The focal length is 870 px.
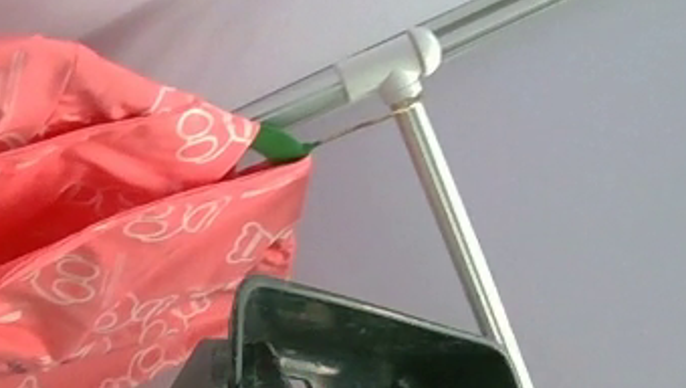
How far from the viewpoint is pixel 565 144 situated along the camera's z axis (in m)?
0.787

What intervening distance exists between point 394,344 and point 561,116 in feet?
2.121

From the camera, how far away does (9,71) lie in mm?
402

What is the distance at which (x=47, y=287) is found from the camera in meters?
0.501

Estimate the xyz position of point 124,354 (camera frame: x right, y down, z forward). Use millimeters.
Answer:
(-174, 127, 668)

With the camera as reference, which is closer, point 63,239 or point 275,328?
point 275,328

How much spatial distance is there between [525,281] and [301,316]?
2.070ft

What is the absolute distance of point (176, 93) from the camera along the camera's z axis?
1.555 feet

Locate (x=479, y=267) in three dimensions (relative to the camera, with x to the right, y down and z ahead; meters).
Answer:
(0.086, 0.049, 0.573)

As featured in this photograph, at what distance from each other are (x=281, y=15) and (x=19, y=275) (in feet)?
1.062

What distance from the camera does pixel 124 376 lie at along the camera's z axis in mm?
691

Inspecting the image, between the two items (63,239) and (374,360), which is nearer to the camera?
(374,360)

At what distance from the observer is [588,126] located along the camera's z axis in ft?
2.588

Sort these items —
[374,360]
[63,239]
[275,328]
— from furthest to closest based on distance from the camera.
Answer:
1. [63,239]
2. [374,360]
3. [275,328]

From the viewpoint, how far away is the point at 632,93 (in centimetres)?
79.1

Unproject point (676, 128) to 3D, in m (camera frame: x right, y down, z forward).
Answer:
(0.283, -0.055, 0.781)

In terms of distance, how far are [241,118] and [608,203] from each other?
15.29 inches

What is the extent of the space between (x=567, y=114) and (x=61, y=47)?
1.657 feet

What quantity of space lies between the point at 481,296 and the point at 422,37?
17.0cm

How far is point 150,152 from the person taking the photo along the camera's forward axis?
1.576 feet

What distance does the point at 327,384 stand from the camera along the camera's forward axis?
174 mm

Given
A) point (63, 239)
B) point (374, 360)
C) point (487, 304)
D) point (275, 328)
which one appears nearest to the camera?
point (275, 328)
